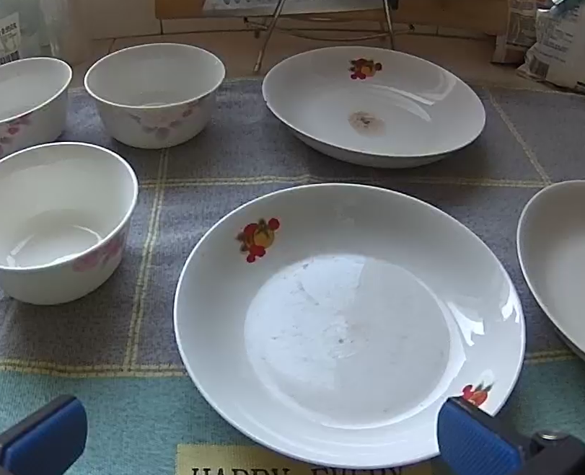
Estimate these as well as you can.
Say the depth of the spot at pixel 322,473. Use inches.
9.0
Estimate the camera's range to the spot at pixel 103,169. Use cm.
31.2
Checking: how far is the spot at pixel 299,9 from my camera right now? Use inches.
18.8
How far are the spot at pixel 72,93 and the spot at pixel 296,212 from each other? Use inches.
11.2
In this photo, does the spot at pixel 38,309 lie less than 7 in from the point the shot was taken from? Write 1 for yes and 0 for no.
0
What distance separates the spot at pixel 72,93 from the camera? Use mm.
469
